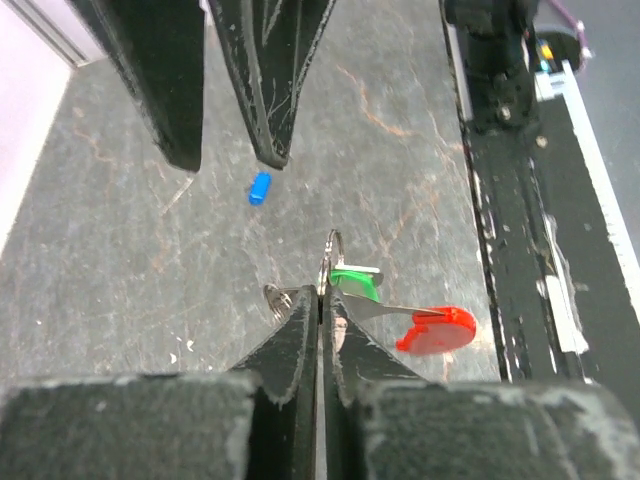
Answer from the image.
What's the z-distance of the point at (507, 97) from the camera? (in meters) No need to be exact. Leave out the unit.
0.49

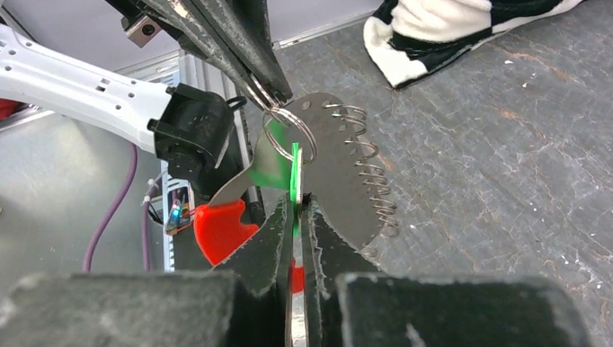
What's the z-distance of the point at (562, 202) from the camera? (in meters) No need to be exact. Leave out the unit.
0.42

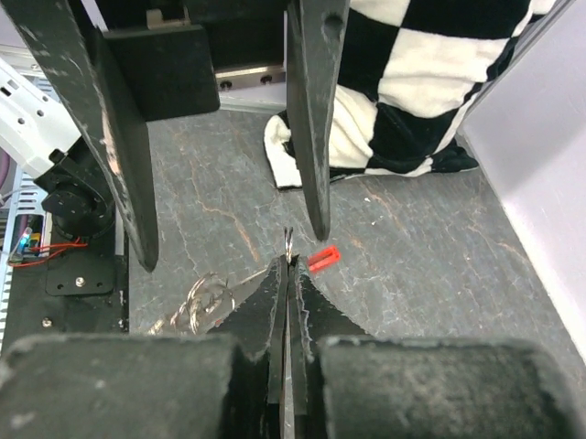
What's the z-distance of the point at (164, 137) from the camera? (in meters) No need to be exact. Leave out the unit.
0.61

